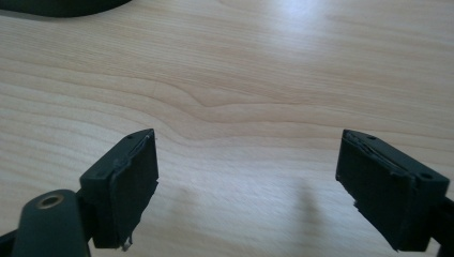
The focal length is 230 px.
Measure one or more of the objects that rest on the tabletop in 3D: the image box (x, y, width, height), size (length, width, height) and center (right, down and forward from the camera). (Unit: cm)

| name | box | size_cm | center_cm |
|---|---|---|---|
| black plastic object | [336, 130, 114, 122] | [4.9, 1.4, 4.9] | [6.2, 2.4, 9.8] |
| black plastic object | [79, 130, 79, 118] | [4.8, 1.4, 5.0] | [-4.0, 2.5, 10.0] |

